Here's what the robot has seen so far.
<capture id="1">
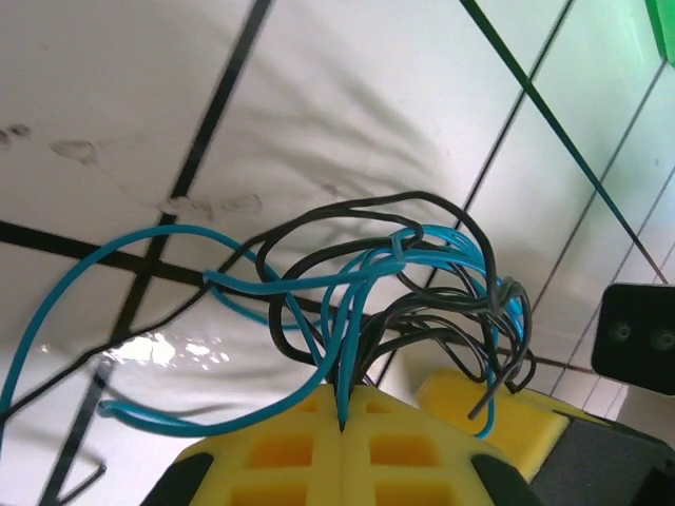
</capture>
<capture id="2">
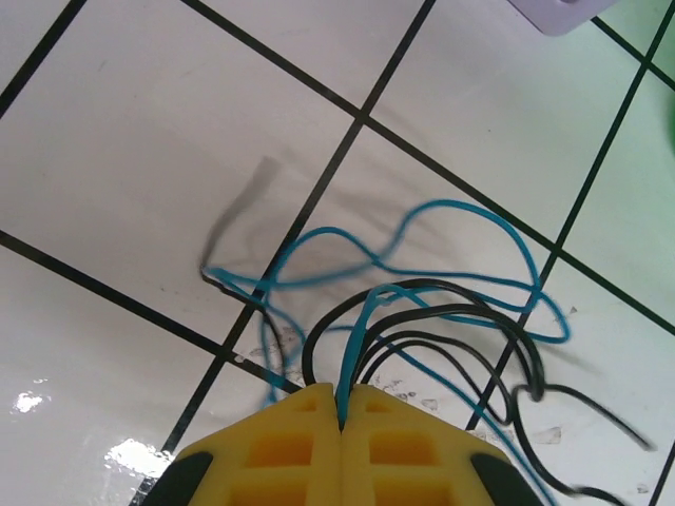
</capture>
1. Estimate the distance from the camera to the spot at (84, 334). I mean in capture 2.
0.135 m
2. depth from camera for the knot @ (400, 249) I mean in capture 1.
0.112 m
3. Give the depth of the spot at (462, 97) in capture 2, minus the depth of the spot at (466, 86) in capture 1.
0.036 m
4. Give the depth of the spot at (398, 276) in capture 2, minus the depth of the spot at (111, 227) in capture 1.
0.075 m
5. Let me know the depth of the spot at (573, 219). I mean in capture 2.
0.179 m
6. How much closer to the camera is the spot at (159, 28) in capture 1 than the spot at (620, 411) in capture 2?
0.105 m
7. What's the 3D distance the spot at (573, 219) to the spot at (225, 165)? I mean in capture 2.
0.147 m
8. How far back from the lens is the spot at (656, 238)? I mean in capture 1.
0.314 m
